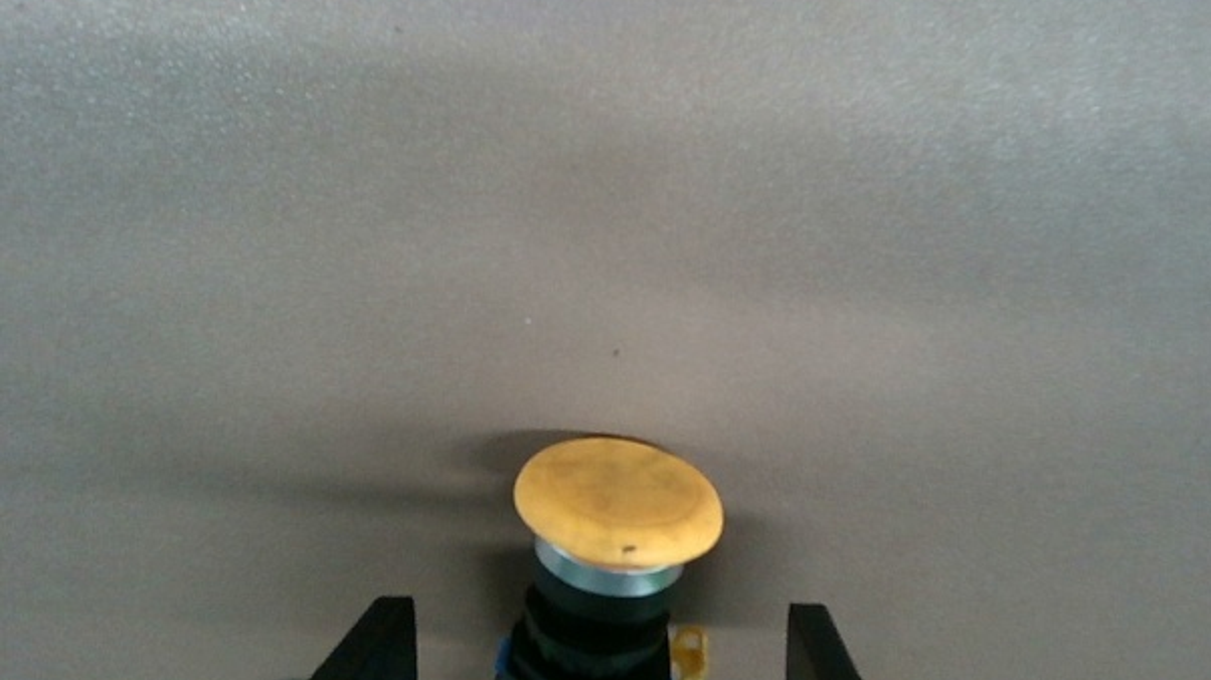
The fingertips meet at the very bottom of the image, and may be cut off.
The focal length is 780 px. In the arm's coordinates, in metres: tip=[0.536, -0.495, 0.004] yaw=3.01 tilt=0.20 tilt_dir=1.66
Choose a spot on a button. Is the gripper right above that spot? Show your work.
Button: pixel (606, 646)
Where the gripper would land: (601, 659)
Offset right in the image ≈ 0.002 m
Offset up in the image ≈ 0.016 m
Image right, in the arm's axes = (cos(yaw), sin(yaw)) = (cos(3.01), sin(3.01)) = (-0.991, 0.131)
Image up, in the arm's axes = (-sin(yaw), cos(yaw)) = (-0.131, -0.991)
Move = offset right × image right + offset up × image up = 0.002 × (-0.991, 0.131) + 0.016 × (-0.131, -0.991) = (-0.004, -0.016) m
Target = tip + move = (0.536, -0.495) + (-0.004, -0.016) = (0.532, -0.511) m
Length of the move = √((-0.004)² + (-0.016)²) = 0.016 m
Lined up (within 0.02 m)? 0.016 < 0.02, so yes
